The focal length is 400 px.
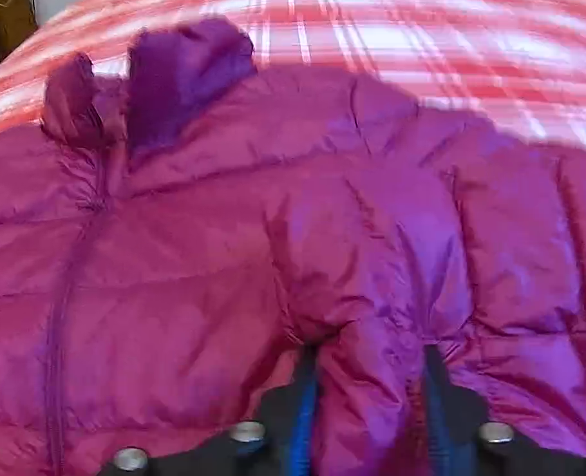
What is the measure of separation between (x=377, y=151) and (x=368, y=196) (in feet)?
0.247

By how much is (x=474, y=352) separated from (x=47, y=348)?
0.177 meters

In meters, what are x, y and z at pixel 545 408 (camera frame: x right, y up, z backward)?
(0.084, -0.060, -0.108)

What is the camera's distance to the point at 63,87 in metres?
0.249

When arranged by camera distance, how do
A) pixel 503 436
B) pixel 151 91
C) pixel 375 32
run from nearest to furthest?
pixel 503 436 → pixel 151 91 → pixel 375 32

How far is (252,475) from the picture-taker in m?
0.071

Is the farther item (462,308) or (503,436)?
(462,308)

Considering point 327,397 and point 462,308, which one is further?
point 462,308

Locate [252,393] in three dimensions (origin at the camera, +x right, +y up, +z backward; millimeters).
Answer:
(-16, -55, -136)

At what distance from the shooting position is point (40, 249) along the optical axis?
0.615 ft

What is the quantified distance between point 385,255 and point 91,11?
2.675ft

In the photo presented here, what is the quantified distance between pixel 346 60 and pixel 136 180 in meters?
0.216

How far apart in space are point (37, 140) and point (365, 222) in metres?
0.280

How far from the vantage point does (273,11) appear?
44.4 cm

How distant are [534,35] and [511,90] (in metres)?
0.179

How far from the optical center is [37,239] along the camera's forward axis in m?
0.194

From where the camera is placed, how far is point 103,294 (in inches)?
6.56

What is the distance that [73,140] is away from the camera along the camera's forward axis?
0.250 m

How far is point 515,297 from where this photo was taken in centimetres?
13.1

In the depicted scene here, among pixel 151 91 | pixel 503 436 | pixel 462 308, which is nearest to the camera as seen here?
pixel 503 436

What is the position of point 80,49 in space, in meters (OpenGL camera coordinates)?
(-0.317, 0.263, -0.469)

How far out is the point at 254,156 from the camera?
207mm

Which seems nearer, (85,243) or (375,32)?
(85,243)
